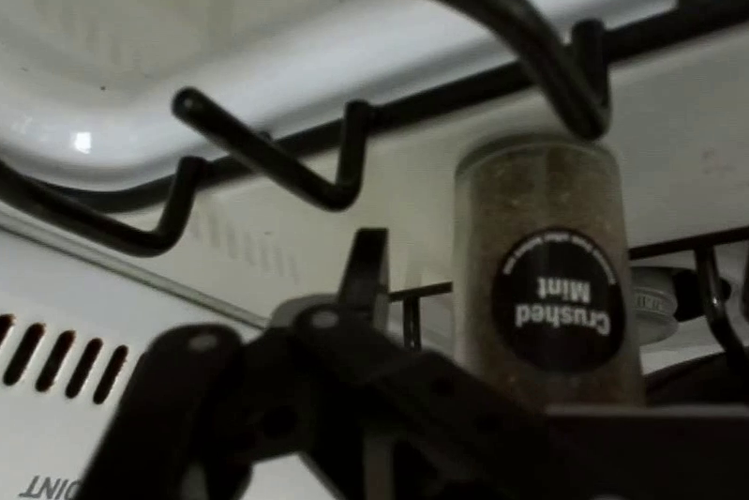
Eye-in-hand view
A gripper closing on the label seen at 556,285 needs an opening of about 3 centimeters.
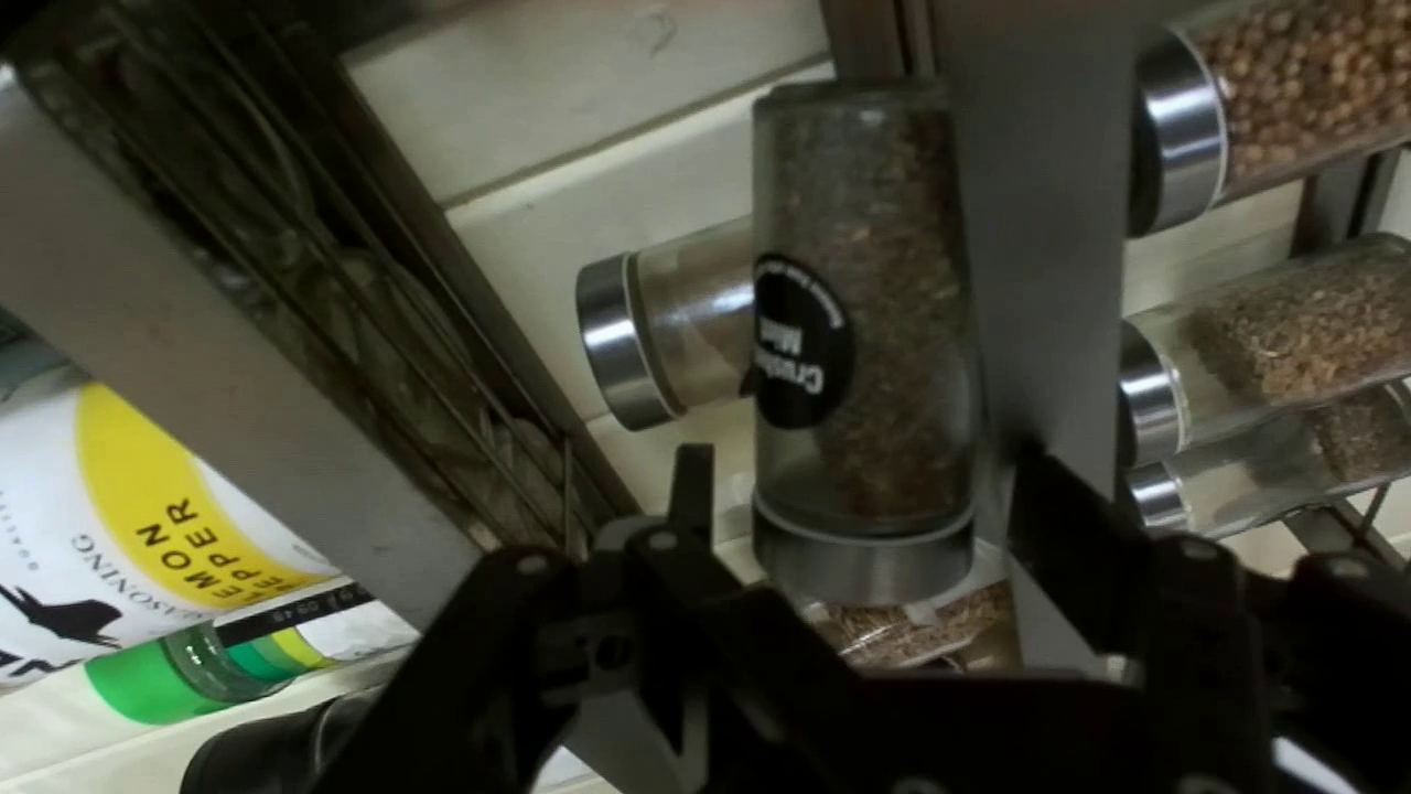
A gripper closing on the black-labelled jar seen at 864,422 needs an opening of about 4 centimeters.
